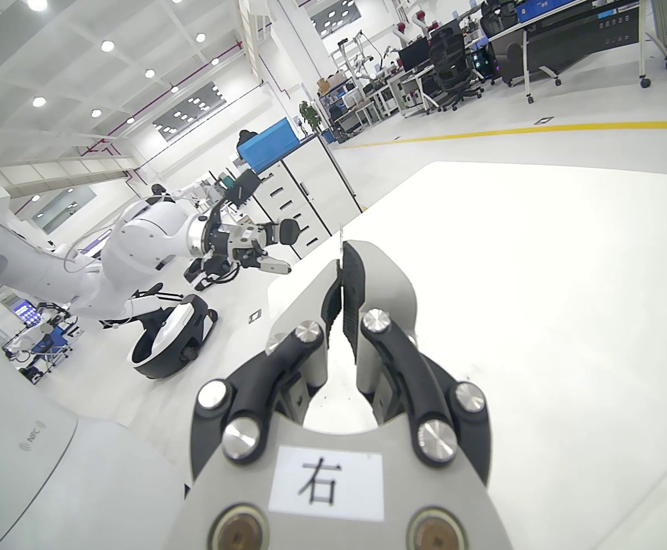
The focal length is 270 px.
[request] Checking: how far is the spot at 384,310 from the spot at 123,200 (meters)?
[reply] about 7.74 meters
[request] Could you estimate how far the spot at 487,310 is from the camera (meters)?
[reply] about 0.31 meters
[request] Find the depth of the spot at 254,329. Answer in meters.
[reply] about 2.35 meters
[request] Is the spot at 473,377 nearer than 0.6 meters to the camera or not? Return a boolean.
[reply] true
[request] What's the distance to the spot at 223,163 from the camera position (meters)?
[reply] about 6.10 meters
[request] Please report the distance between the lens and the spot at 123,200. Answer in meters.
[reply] about 5.85 meters
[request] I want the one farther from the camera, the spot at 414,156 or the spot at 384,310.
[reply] the spot at 414,156
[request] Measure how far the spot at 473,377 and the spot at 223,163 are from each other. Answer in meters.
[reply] about 7.00 meters
